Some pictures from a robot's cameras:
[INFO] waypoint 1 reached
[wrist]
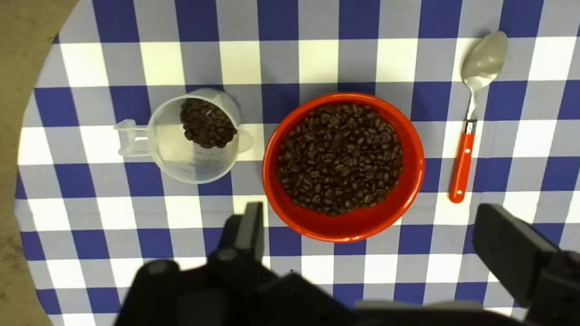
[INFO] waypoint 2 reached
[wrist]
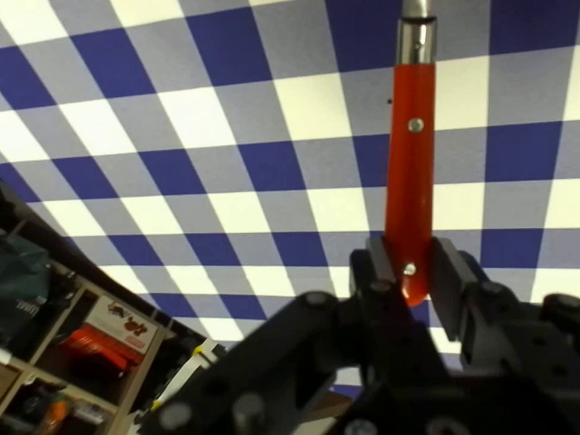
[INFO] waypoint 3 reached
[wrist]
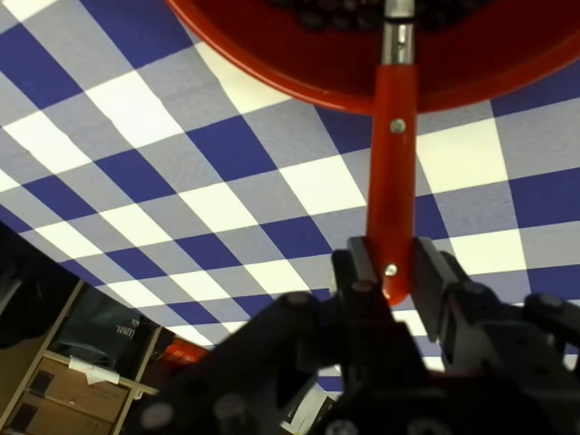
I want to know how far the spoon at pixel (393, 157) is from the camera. Maybe 153 mm.
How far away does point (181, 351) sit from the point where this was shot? Roughly 1768 mm.
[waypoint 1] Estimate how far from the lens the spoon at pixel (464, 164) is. It's about 438 mm away.
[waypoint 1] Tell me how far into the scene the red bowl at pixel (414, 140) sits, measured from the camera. It's 378 mm away.
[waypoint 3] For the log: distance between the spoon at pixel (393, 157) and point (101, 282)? About 378 mm, straight-line.
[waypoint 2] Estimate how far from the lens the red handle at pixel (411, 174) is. 151 mm.
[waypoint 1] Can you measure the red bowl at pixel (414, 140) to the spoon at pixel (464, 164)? About 100 mm apart.
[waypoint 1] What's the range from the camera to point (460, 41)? Its depth is about 399 mm.
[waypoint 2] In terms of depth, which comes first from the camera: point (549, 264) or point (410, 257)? That would be point (410, 257).
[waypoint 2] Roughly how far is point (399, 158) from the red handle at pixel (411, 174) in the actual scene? About 7 mm, straight-line.
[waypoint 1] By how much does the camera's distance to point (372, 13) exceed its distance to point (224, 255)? That's about 279 mm.
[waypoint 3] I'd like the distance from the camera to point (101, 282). It's 447 mm away.
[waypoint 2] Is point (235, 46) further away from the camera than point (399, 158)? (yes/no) yes
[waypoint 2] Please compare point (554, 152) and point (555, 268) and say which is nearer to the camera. Point (554, 152) is the nearer one.
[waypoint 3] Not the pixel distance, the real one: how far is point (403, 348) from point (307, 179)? Estimated: 190 mm.
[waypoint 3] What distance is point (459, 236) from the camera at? Looks like 286 mm.
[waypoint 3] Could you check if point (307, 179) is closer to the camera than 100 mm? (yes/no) no
